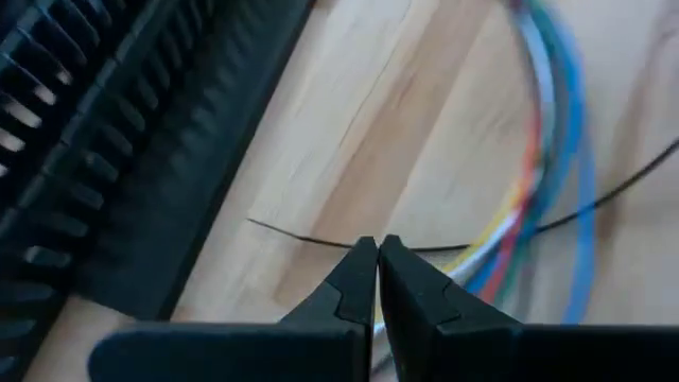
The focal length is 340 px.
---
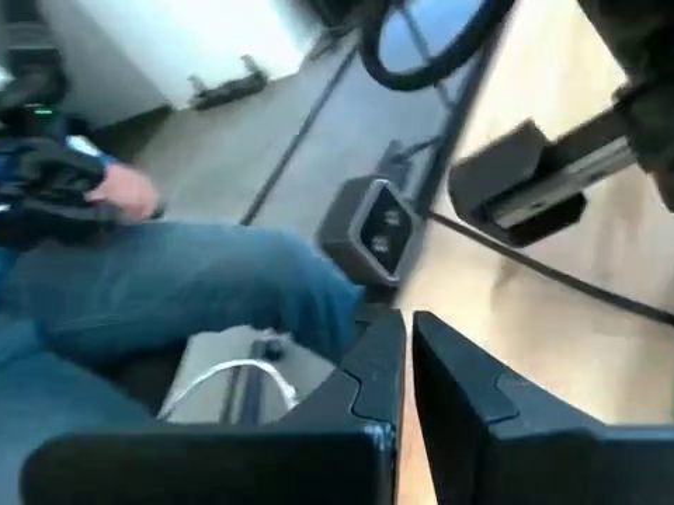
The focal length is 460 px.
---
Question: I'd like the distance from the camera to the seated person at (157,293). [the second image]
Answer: 0.618 m

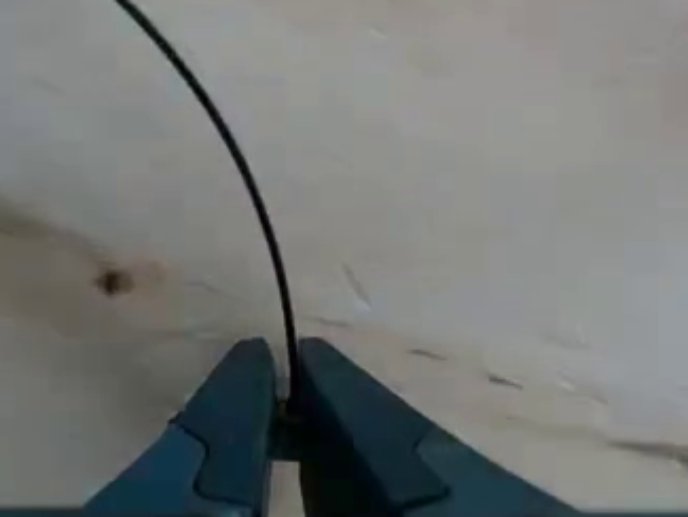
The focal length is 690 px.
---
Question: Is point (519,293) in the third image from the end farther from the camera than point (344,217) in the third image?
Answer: Yes

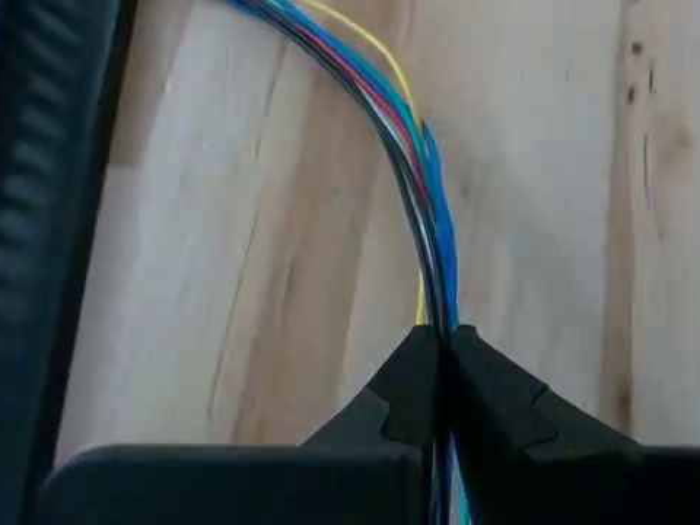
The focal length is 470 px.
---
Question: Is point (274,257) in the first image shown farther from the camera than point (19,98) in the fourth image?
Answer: No

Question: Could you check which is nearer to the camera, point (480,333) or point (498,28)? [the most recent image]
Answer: Point (480,333)

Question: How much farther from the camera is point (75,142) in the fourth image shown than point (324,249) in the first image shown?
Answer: 0.030 m

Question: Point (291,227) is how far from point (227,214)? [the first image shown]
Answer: 0.032 m

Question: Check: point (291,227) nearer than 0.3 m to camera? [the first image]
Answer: Yes

